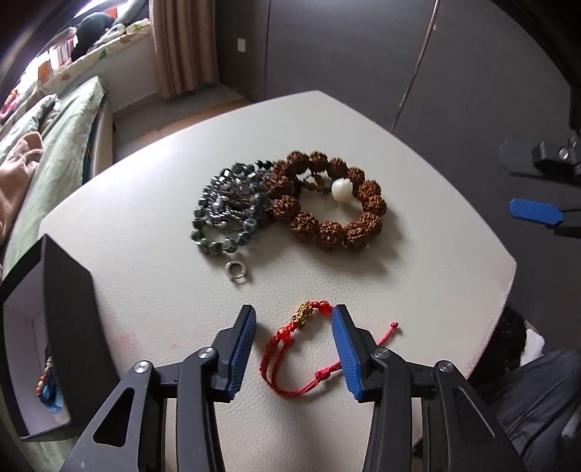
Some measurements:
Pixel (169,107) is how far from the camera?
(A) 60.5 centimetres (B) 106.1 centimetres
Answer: (B)
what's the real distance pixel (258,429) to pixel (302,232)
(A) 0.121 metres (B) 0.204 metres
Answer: (A)
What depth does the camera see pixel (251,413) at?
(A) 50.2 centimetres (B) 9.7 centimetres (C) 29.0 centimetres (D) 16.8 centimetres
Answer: (B)
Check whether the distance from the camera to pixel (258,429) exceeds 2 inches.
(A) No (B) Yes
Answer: (B)
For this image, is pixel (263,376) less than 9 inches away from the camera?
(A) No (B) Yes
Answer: (B)
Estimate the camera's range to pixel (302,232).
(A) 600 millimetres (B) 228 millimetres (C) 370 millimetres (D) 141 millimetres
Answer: (D)
